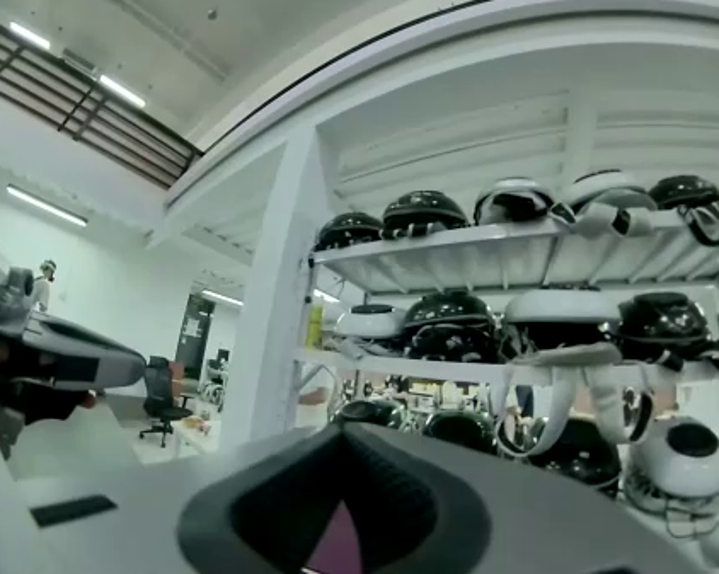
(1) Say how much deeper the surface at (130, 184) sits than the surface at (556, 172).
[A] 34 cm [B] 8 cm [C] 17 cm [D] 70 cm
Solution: [D]
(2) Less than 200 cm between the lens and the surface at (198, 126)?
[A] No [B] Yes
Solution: [A]
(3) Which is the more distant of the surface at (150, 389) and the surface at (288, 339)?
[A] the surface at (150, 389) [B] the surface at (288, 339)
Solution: [A]
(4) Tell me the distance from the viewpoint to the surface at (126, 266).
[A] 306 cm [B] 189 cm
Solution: [A]
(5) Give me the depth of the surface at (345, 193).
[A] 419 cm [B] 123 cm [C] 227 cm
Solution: [C]
